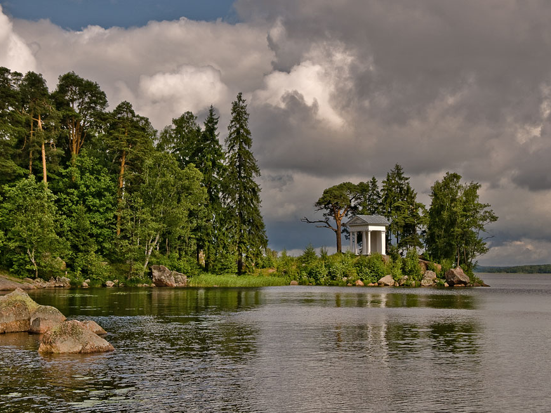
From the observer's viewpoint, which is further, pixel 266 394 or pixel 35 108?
pixel 35 108

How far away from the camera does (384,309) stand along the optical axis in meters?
40.1

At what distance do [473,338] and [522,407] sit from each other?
488 inches

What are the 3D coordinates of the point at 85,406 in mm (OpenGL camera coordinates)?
(-4401, -4630, -12877)

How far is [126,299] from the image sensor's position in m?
47.1

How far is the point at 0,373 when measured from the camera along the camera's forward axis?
16375 millimetres

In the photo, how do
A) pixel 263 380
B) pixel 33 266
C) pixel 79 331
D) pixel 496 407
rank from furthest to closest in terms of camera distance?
pixel 33 266, pixel 79 331, pixel 263 380, pixel 496 407

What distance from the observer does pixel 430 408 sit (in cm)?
1289

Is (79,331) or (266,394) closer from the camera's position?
(266,394)

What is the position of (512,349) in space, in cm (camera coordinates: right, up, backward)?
(938, -565, -2190)

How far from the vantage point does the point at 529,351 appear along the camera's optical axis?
70.5ft

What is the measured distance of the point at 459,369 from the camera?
1758cm

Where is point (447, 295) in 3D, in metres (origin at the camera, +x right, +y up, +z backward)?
(18.89, -9.74, -60.74)

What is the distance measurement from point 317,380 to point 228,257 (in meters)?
64.3

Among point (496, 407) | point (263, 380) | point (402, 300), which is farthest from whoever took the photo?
point (402, 300)

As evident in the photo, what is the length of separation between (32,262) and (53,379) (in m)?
51.6

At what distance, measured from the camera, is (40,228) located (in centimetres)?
6243

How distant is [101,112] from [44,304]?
46328 millimetres

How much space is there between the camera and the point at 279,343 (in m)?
23.0

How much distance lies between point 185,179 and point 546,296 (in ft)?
153

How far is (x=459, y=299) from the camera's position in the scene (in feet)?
174

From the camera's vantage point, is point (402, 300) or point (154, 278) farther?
point (154, 278)

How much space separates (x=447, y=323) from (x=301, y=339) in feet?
36.6
